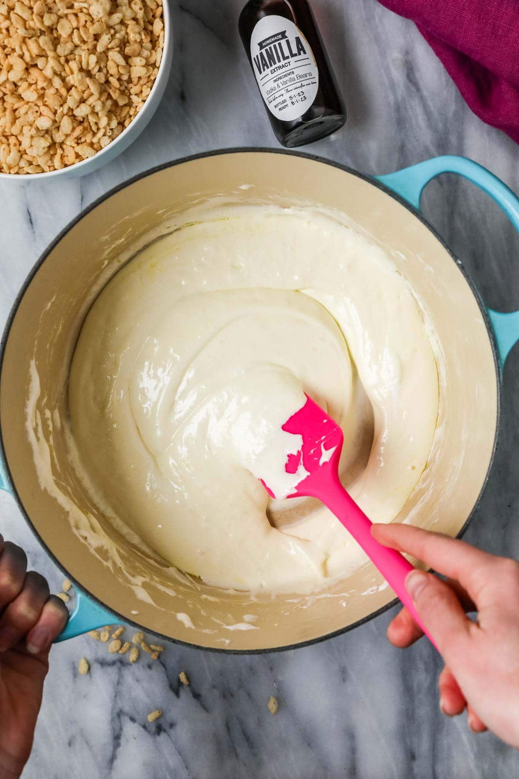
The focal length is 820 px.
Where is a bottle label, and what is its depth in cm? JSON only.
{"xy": [283, 67], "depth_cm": 42.7}
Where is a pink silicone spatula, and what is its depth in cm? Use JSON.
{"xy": [334, 494], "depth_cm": 42.9}
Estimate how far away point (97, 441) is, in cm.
47.5
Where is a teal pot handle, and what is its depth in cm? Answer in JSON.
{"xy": [85, 617], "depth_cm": 40.4}
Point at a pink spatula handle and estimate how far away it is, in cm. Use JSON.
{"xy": [370, 545], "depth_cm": 39.8}
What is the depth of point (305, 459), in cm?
44.3
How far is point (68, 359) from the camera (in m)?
0.48
